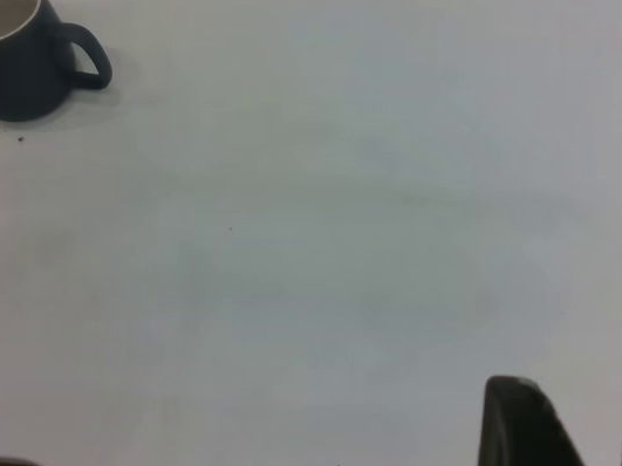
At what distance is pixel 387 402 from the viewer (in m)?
0.467

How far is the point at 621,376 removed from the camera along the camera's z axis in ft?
1.567

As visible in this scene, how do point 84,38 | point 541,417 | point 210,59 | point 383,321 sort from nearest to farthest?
point 541,417 < point 383,321 < point 84,38 < point 210,59

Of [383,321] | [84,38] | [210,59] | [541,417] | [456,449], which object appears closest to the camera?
[541,417]

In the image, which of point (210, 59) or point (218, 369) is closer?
point (218, 369)

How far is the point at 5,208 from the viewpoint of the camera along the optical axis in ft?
1.759

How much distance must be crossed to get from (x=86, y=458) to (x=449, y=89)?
394 mm

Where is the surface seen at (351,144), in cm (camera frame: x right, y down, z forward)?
(3.3, -7.1, 56.8)

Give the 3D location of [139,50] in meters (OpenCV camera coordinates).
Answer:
(-0.147, -0.157, 0.613)

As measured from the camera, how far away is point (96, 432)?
0.456m

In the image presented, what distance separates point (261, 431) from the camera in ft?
1.500

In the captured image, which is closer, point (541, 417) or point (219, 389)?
point (541, 417)

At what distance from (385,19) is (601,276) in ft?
0.944

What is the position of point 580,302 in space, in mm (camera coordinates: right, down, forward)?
(188, 49, 503)

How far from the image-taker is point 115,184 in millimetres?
548

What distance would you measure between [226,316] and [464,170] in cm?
21.7

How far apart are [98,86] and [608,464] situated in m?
0.465

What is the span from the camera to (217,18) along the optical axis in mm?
632

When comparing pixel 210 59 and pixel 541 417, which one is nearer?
pixel 541 417

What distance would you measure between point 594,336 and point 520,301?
0.052 m

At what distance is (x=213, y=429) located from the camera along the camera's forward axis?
1.502 ft

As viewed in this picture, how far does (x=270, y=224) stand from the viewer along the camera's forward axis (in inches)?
20.94

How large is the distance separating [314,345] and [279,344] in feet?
0.079
